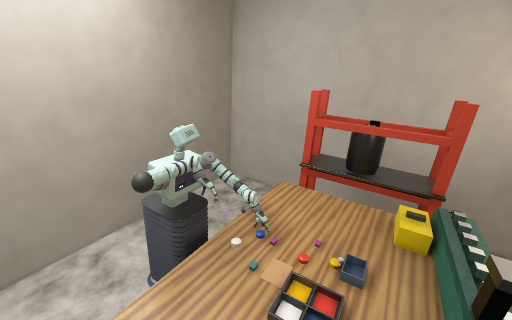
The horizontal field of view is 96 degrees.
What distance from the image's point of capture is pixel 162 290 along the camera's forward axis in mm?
1003

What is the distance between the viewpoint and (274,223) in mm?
1502

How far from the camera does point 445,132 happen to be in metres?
1.840

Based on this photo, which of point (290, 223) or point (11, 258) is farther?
point (11, 258)

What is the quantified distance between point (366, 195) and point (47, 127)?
3.561 meters

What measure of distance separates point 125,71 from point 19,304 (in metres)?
2.128

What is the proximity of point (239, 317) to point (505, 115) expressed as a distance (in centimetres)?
306.9

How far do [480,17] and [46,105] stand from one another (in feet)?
12.897

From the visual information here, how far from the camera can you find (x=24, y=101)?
173.3cm

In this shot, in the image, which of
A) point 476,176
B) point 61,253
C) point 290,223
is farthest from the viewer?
point 476,176

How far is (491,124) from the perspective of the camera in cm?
235.1

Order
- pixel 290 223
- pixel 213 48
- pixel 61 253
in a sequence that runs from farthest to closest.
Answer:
pixel 213 48, pixel 61 253, pixel 290 223

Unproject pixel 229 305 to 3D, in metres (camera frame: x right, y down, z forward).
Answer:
(-0.110, 0.603, 0.956)

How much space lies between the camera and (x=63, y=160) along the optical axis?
2030 millimetres

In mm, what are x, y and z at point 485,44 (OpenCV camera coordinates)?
(2208, -1111, 2220)

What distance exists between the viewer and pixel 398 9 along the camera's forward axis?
8.131 ft

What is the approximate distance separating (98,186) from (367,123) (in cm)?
265.4

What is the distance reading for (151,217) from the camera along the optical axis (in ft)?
5.064

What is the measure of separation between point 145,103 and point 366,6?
2.720 metres

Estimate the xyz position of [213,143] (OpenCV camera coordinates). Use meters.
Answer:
(-0.691, -0.268, 3.749)

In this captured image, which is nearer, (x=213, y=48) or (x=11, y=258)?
(x=11, y=258)

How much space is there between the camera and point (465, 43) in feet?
7.507

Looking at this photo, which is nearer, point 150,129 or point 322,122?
point 322,122
